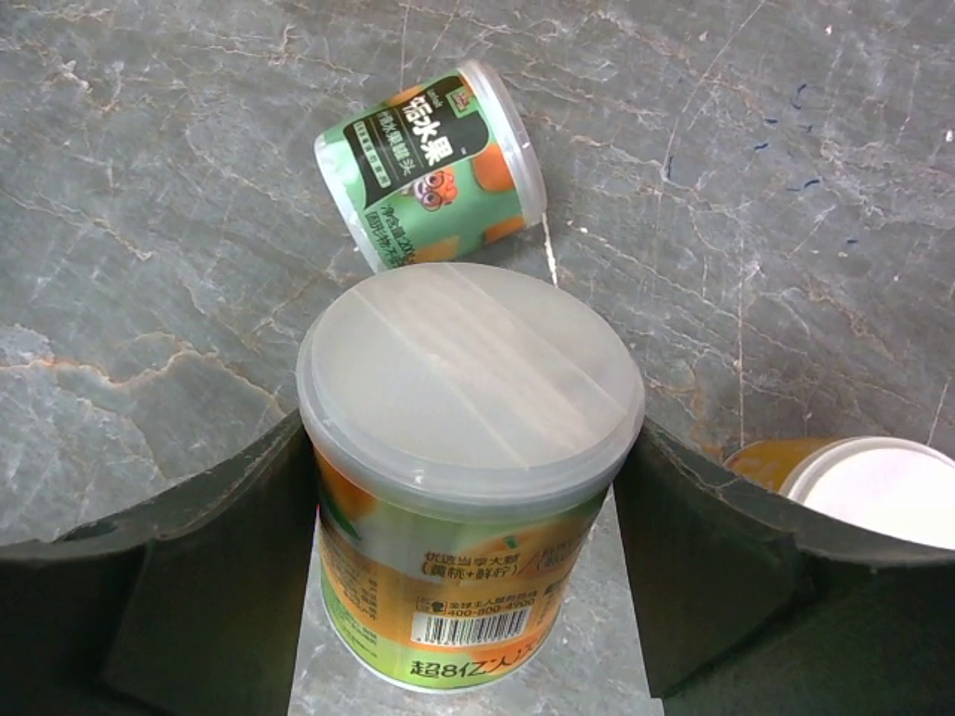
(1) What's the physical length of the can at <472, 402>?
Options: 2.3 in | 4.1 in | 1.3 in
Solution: 4.1 in
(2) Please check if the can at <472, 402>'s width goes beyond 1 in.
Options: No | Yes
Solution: Yes
